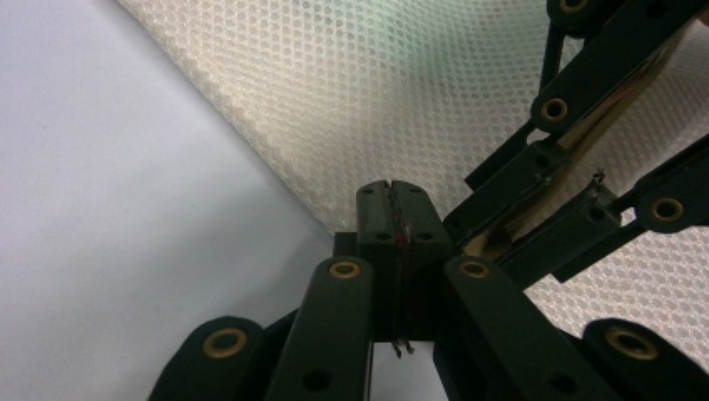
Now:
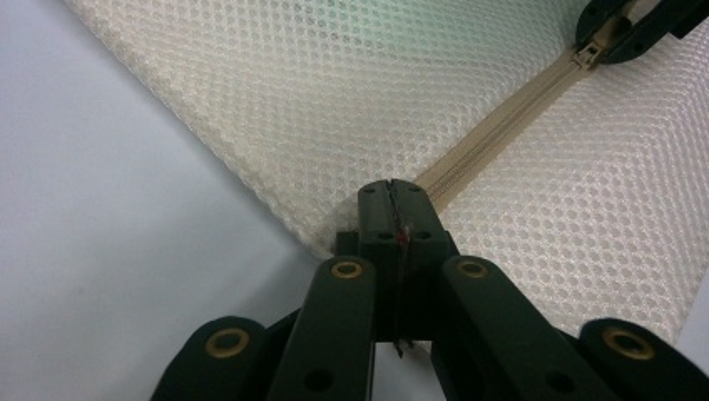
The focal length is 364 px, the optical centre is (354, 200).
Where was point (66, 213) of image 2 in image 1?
[140, 231]
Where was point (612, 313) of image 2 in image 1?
hidden
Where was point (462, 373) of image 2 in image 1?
on the gripper
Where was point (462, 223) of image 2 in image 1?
hidden
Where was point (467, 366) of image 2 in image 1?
on the gripper
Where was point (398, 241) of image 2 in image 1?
on the gripper
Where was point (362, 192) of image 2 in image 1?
on the gripper
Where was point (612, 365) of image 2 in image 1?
on the gripper
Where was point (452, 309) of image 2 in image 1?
on the gripper
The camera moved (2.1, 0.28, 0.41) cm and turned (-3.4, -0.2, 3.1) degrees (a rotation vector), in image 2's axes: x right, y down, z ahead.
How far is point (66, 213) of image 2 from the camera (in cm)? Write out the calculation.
Same point in image 1: (140, 231)
Lens distortion: small
Corrected for the turn = (140, 231) rotated by (3.4, 0.2, -3.1) degrees = (144, 221)
Shift in x = 144 - 66 = 78 px
Pixels from centre = 144 - 354 = -210 px
Depth = (focal length * move right - pixels from centre * move ahead) / shift = (364 * 2.1 - (-210) * 0.41) / 78 = (764.4 - (-86.1)) / 78 = 850.5 / 78 = 10.9 cm
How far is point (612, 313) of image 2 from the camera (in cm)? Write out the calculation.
Same point in image 1: hidden, so can't triangulate
Depth ≈ 9.8 cm
